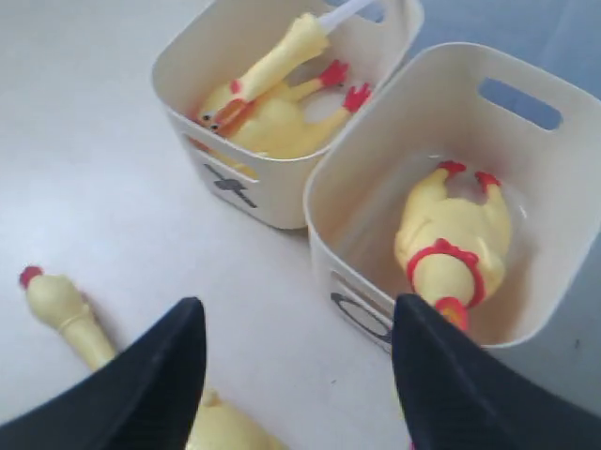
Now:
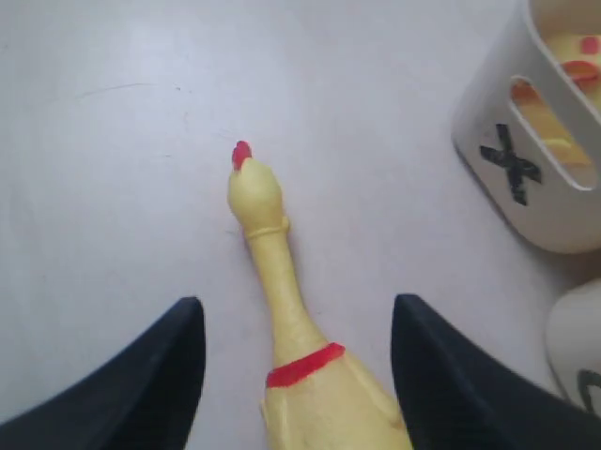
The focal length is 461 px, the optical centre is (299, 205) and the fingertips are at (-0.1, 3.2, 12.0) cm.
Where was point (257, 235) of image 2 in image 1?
[64, 327]
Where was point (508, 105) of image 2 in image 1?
[197, 152]
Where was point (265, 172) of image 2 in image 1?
[49, 280]
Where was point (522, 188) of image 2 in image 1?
[246, 197]
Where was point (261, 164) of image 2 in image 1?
[47, 275]
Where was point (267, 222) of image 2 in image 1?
[66, 315]
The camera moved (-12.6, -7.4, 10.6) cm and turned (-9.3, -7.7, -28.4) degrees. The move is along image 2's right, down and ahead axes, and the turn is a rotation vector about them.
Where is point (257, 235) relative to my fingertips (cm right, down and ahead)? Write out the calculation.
Match in image 1: (64, 327)
Lens distortion: small
With the camera's turn undone = (64, 327) rotated by (9.3, 7.7, 28.4) degrees = (128, 145)
Parallax in x = 128 - 257 = -129 px
Pixels from centre = 128 - 299 = -171 px
Depth = (focal length * move right - pixels from centre * move ahead) / parallax = (461 * (-12.6) - (-171) * 10.6) / (-129) = (-5808.6 - (-1812.6)) / (-129) = -3996 / (-129) = 31.0 cm
Right of the camera = (x - centre x) * depth / focal length = (257 - 299) * 31.0 / 461 = -2.8 cm
Down from the camera = (y - centre y) * depth / focal length = (235 - 205) * 31.0 / 461 = 2.0 cm
Offset = (right, down, depth) - fingertips = (-2.8, 2.0, 31.0) - (-0.1, 3.2, 12.0) = (-2.7, -1.2, 19.0) cm
Between the fingers? no
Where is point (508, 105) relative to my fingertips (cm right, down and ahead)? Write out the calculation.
Match in image 1: (197, 152)
Lens distortion: small
With the camera's turn undone = (197, 152) rotated by (9.3, 7.7, 28.4) degrees = (312, 50)
Parallax in x = 312 - 508 = -196 px
Pixels from centre = 312 - 299 = 13 px
Depth = (focal length * move right - pixels from centre * move ahead) / parallax = (461 * (-12.6) - 13 * 10.6) / (-196) = (-5808.6 - 137.8) / (-196) = -5946.4 / (-196) = 30.3 cm
Right of the camera = (x - centre x) * depth / focal length = (508 - 299) * 30.3 / 461 = 13.7 cm
Down from the camera = (y - centre y) * depth / focal length = (105 - 205) * 30.3 / 461 = -6.6 cm
Offset = (right, down, depth) - fingertips = (13.7, -6.6, 30.3) - (-0.1, 3.2, 12.0) = (13.8, -9.8, 18.3) cm
Between the fingers? no
